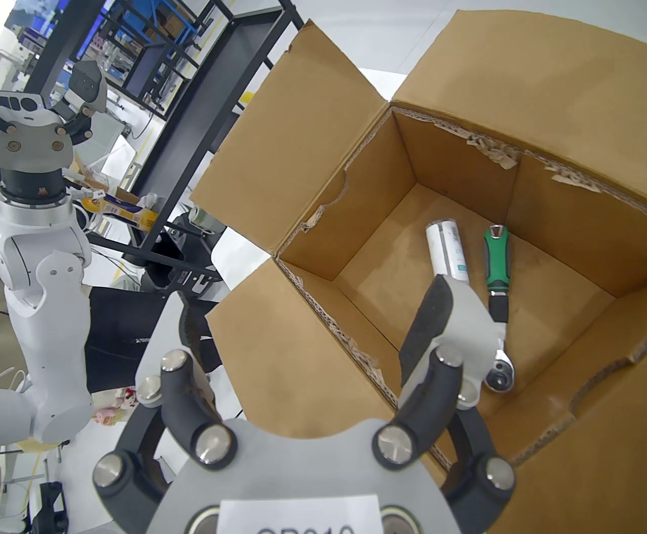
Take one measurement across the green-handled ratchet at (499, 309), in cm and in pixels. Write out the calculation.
Real size ~ 20.0 cm
Opposite edges: (499, 224), (500, 392)
Size in pixels = sqrt((500 - 499)**2 + (392 - 224)**2) = 168 px
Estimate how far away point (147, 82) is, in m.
1.165
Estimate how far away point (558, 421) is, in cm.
16.3
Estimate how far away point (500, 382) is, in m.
0.263
